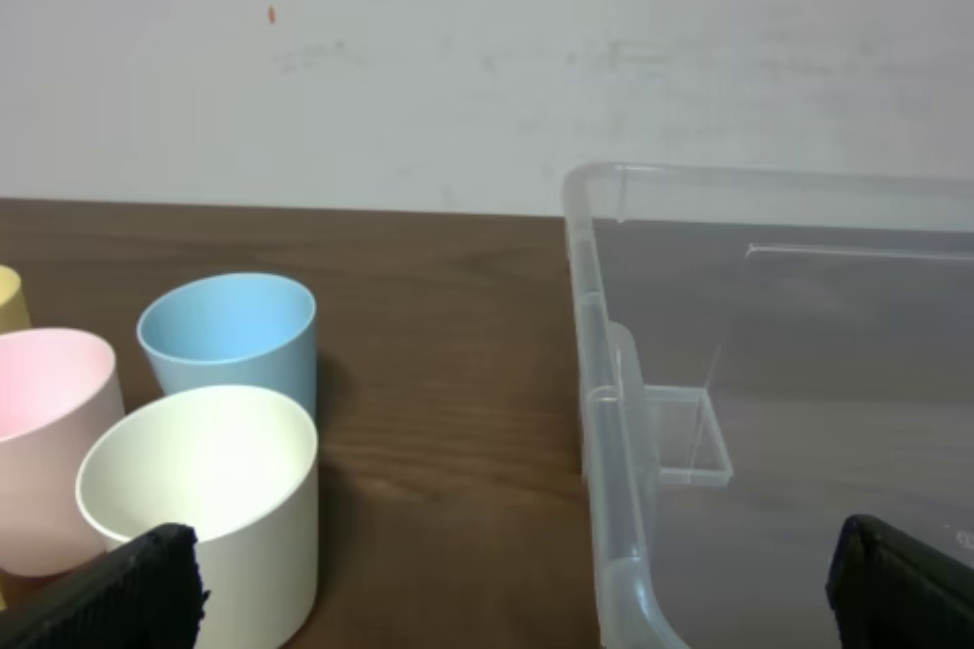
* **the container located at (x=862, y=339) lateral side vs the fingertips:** Right
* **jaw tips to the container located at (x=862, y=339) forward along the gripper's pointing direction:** 26 centimetres
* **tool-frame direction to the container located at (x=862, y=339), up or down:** Down
